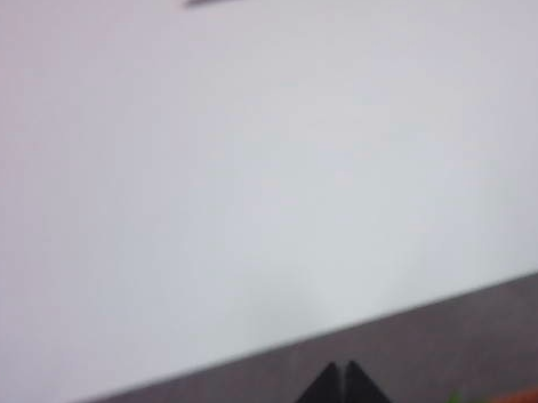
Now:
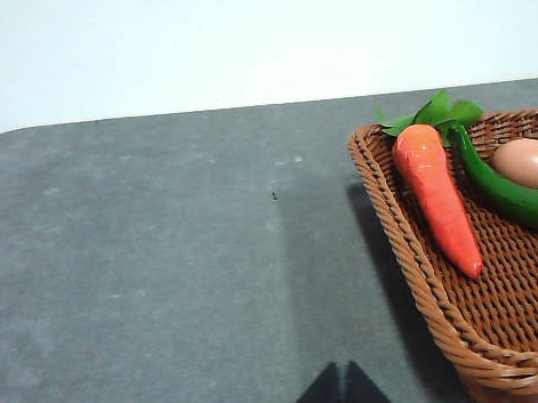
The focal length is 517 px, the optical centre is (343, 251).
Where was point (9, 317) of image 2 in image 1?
out of view
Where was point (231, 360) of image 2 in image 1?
out of view
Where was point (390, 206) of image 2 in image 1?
out of view
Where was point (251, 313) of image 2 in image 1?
out of view
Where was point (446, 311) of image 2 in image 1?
out of view
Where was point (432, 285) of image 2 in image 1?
out of view
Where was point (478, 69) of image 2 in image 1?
[466, 279]
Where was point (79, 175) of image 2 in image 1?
out of view
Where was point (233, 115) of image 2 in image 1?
[253, 367]
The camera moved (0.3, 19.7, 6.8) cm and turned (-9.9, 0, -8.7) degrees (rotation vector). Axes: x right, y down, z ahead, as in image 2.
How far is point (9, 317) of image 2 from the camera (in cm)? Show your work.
Same point in image 1: out of view, so can't triangulate
Depth ≈ 34.9 cm
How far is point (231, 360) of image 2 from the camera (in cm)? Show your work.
Same point in image 1: out of view, so can't triangulate
Depth ≈ 30.4 cm
